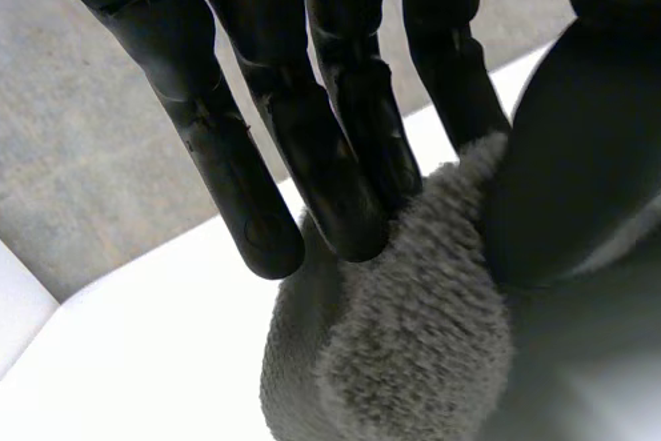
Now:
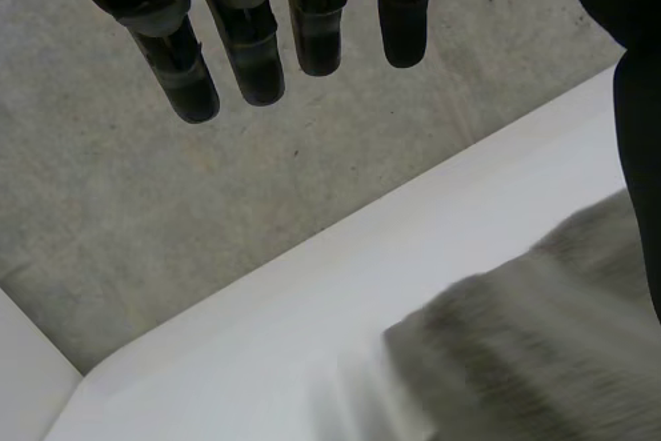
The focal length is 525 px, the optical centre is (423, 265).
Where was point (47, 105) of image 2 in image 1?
[20, 38]
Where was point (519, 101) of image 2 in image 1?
[489, 57]
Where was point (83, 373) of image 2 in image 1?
[60, 301]
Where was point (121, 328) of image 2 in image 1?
[97, 260]
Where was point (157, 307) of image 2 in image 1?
[132, 241]
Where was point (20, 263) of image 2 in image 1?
out of view
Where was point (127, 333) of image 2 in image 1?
[103, 266]
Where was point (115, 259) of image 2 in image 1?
[90, 193]
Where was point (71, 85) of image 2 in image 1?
[44, 19]
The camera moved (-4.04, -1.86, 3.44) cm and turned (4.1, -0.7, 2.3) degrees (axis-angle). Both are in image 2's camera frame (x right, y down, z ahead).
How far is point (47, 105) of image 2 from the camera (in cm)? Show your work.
Same point in image 1: (20, 38)
Lens distortion: small
With the camera's turn undone = (20, 38) rotated by (-4.1, 0.7, -2.3) degrees = (33, 99)
Parallax in x = 33 − 47 = -14 px
Pixels from centre = 33 − 423 = -390 px
Depth = (focal length × move right − pixels from centre × move ahead) / parallax = (525 × (-4.04) − (-390) × 3.44) / (-14) = (-2121 − (-1341.6)) / (-14) = -779.4 / (-14) = 55.7 cm
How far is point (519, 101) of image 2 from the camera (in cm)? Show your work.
Same point in image 1: (489, 57)
Lens distortion: small
With the camera's turn undone = (489, 57) rotated by (-4.1, 0.7, -2.3) degrees = (486, 97)
Parallax in x = 486 − 519 = -33 px
Pixels from centre = 486 − 423 = 63 px
Depth = (focal length × move right − pixels from centre × move ahead) / parallax = (525 × (-4.04) − 63 × 3.44) / (-33) = (-2121 − 216.72) / (-33) = -2337.72 / (-33) = 70.8 cm
